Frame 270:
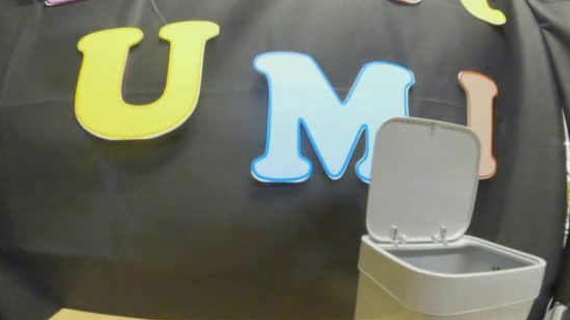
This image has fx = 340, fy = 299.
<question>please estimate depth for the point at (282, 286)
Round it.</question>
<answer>70 centimeters</answer>
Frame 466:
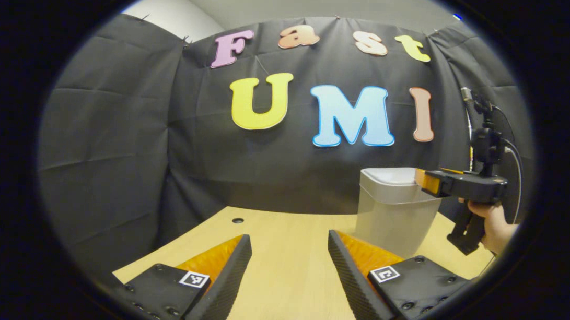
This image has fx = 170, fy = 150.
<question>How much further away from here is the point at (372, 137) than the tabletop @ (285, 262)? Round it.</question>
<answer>26 centimeters</answer>
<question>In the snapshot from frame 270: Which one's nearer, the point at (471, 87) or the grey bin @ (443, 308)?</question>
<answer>the grey bin @ (443, 308)</answer>
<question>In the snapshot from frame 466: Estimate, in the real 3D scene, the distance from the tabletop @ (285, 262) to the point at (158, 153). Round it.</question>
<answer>97 centimeters</answer>
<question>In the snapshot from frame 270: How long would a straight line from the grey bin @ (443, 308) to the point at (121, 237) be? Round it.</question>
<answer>65 centimeters</answer>
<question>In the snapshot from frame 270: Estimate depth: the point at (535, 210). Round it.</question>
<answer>85 centimeters</answer>
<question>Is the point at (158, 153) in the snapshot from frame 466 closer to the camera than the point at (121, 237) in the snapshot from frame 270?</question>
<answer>no</answer>
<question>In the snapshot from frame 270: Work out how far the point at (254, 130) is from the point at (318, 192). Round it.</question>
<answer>21 centimeters</answer>
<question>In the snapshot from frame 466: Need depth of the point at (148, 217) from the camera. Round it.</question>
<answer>68 centimeters</answer>
